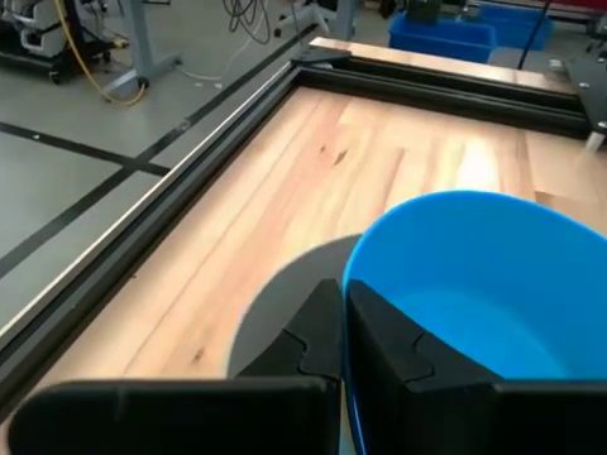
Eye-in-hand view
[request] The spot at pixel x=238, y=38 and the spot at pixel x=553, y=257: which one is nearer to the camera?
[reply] spot at pixel x=553, y=257
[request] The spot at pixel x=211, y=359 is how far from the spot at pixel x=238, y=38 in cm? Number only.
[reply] 329.8
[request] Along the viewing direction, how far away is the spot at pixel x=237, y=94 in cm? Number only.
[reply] 242.0
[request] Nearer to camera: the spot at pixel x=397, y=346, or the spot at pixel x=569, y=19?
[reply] spot at pixel x=397, y=346
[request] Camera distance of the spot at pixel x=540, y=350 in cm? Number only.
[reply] 14.1
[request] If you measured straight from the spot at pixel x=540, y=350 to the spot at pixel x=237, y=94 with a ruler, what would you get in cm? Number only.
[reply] 247.1
